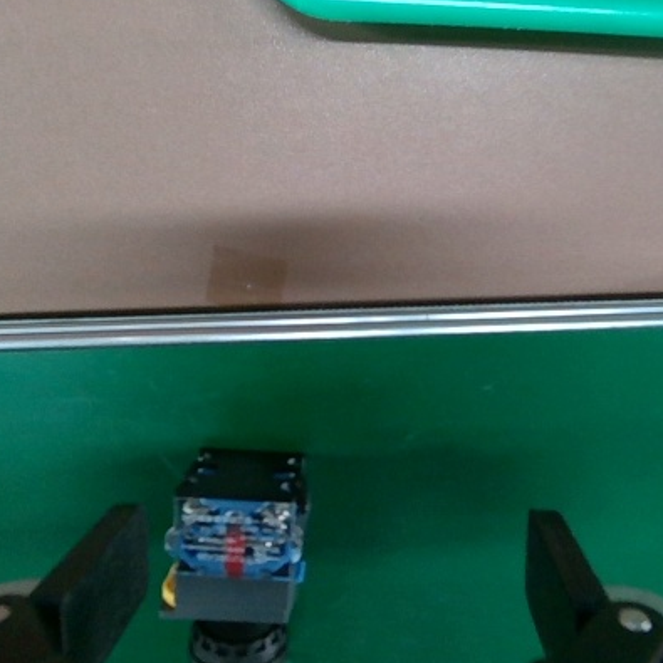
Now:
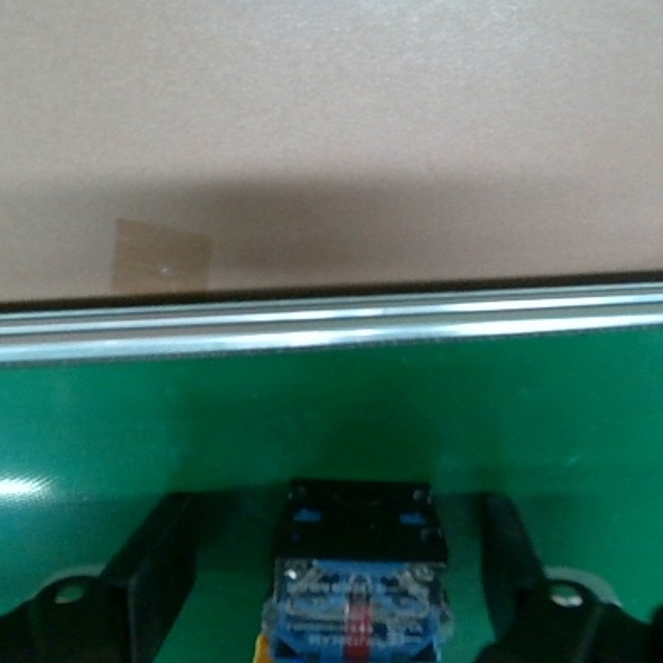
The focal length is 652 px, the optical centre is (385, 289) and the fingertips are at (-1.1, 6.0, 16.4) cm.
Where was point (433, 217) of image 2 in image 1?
[460, 248]
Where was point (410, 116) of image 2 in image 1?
[443, 170]
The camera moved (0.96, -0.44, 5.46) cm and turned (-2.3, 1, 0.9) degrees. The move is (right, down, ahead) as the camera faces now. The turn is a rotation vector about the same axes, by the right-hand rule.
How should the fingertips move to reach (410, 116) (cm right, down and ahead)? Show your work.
Match in image 1: (443, 170)
Lens distortion: small
Without the rotation = (443, 170) rotated by (2.3, -1, -0.9) degrees = (430, 142)
Parallax in y = 142 - 116 = 26 px
Pixels from centre = 142 - 289 = -147 px
Depth = (focal length × move down - pixels from centre × move ahead) / parallax = (652 × (-0.44) - (-147) × 5.46) / 26 = (-286.88 - (-802.62)) / 26 = 515.74 / 26 = 19.8 cm
Right of the camera = (x - centre x) × depth / focal length = (410 - 385) × 19.8 / 652 = 0.8 cm
Down from the camera = (y - centre y) × depth / focal length = (116 - 289) × 19.8 / 652 = -5.3 cm
From the fingertips = (right, down, depth) - fingertips = (0.8, -5.3, 19.8) - (-1.1, 6.0, 16.4) = (1.9, -11.3, 3.4) cm
If I closed now, would that point be between the fingertips? no
